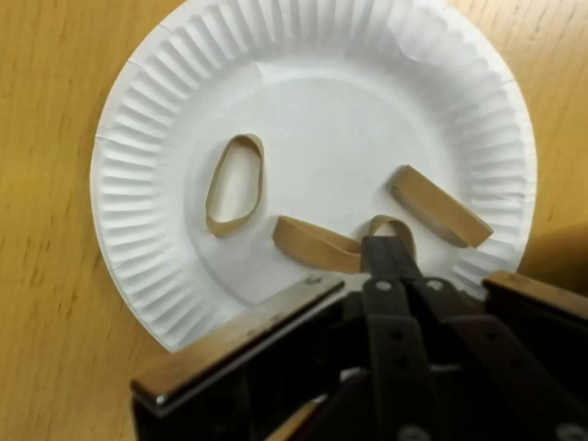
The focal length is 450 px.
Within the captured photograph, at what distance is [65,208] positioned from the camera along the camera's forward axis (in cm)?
24.3

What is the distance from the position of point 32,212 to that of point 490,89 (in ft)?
0.79

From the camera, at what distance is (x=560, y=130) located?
0.23m

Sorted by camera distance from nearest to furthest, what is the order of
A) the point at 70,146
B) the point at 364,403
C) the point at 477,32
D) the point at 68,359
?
the point at 364,403
the point at 477,32
the point at 70,146
the point at 68,359

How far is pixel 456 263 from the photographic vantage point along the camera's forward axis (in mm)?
242

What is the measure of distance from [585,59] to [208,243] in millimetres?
214

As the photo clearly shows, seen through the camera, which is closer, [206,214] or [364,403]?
[364,403]

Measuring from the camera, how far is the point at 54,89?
22.7 centimetres

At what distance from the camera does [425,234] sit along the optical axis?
0.787 ft

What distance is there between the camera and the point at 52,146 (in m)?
0.23

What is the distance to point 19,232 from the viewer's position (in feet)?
0.81

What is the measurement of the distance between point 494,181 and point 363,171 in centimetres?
6.7

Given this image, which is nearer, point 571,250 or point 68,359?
point 571,250

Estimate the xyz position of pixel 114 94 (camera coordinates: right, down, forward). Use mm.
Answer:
(-86, -60, 217)

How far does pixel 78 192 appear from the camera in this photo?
0.24 metres

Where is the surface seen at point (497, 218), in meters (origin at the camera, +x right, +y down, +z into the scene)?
(0.106, -0.001, 0.231)

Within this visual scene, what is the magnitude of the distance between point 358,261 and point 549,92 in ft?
0.42

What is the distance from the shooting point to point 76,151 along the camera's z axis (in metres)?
0.23

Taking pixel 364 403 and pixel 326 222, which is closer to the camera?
pixel 364 403

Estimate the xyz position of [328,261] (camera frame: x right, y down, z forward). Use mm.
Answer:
(18, 22, 235)

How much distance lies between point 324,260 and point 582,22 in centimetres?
17.3

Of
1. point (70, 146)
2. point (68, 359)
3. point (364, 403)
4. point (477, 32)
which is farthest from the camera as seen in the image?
point (68, 359)

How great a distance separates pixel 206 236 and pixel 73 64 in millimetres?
106
